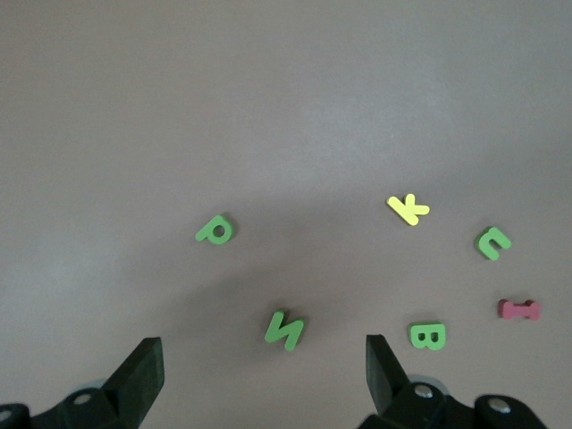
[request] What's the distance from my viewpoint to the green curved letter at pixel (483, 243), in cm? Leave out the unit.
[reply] 30.6
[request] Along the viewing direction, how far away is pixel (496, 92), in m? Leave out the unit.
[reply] 0.299
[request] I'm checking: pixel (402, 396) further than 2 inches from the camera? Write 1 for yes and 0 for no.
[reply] 1
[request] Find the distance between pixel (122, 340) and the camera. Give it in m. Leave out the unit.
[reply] 0.340
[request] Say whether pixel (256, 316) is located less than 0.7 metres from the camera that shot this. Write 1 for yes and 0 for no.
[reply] 1
